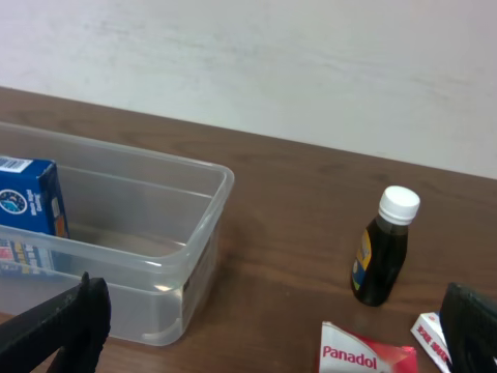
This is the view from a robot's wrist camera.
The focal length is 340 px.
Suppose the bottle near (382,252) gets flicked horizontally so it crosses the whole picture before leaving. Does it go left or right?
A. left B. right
A.
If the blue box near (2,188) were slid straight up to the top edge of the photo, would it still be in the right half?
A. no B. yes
A.
